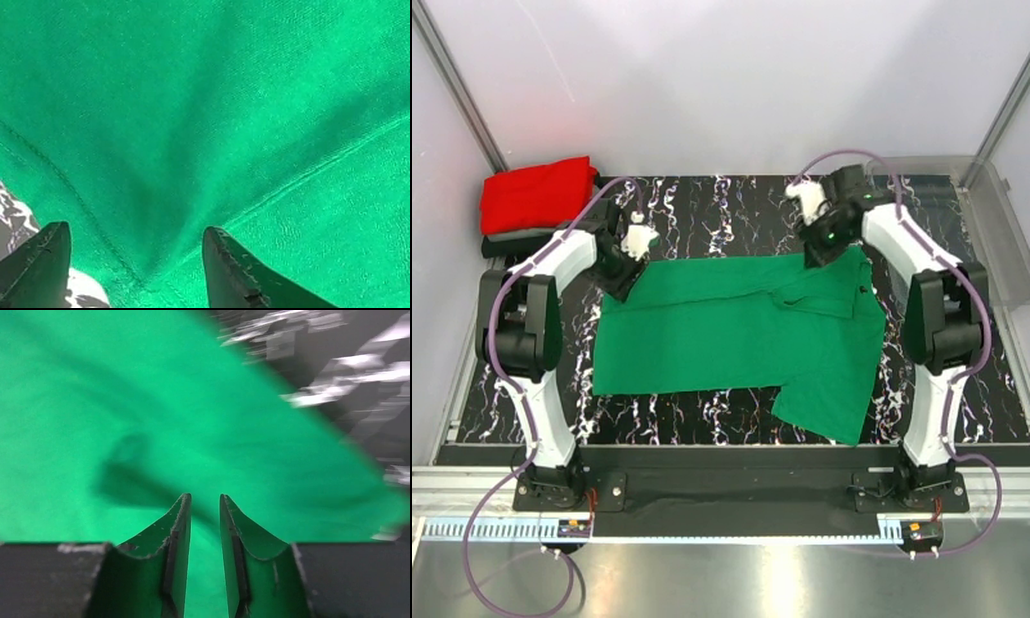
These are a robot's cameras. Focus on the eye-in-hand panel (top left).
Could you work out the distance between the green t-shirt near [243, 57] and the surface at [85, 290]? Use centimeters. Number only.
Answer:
11
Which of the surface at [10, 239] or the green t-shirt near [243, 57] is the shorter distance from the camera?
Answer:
green t-shirt near [243, 57]
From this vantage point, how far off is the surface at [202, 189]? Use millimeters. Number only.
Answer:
164
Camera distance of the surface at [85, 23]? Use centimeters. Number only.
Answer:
14
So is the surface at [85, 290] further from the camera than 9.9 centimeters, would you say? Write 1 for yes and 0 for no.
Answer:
1
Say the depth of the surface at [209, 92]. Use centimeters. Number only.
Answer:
15
